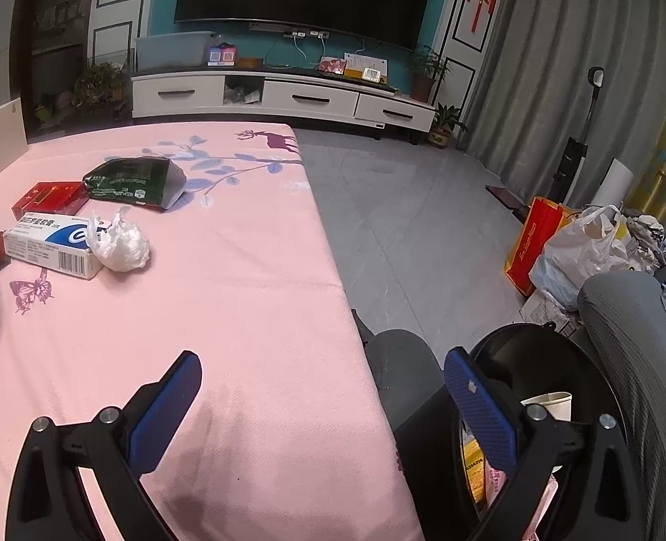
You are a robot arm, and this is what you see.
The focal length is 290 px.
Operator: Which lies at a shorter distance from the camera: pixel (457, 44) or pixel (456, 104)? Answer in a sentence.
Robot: Pixel (457, 44) is closer.
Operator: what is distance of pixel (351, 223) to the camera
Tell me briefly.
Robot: Around 1.04 meters.
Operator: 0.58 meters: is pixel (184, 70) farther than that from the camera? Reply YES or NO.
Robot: YES
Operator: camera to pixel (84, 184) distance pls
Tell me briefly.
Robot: 0.21 meters from the camera.
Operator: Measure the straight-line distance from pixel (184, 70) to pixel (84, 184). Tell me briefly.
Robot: About 1.60 meters.
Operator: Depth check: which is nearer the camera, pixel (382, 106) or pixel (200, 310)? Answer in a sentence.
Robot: It looks like pixel (200, 310) is nearer.
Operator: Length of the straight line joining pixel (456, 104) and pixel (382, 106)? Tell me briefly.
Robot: Just about 0.85 meters.
